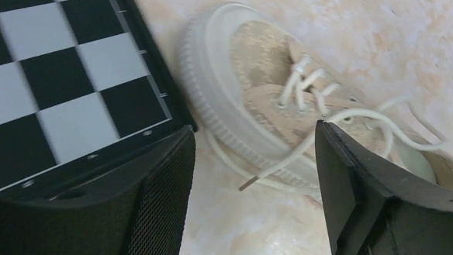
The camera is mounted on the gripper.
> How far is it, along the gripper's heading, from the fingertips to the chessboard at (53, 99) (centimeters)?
4.6 centimeters
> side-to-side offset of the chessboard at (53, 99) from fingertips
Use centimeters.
12.8 centimeters to the left
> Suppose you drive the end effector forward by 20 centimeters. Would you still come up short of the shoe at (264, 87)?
no
